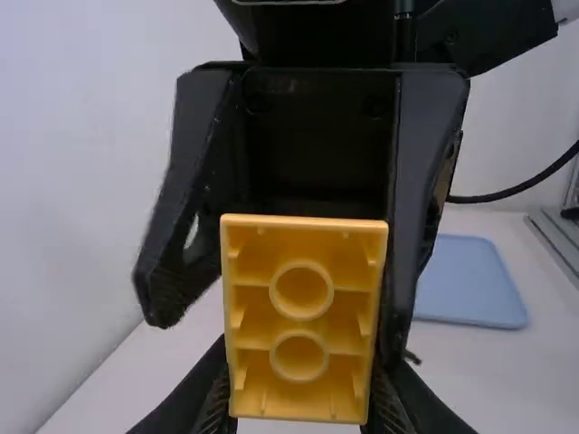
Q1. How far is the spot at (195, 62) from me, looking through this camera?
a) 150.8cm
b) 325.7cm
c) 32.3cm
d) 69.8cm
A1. d)

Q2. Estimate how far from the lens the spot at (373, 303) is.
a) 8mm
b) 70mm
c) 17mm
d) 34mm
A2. b)

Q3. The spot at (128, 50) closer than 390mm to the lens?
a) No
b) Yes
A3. a)

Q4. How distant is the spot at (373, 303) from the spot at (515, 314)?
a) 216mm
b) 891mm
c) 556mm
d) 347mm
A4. c)

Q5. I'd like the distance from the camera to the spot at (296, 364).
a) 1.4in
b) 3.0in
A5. b)

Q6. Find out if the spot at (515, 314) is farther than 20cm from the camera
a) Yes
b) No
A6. a)

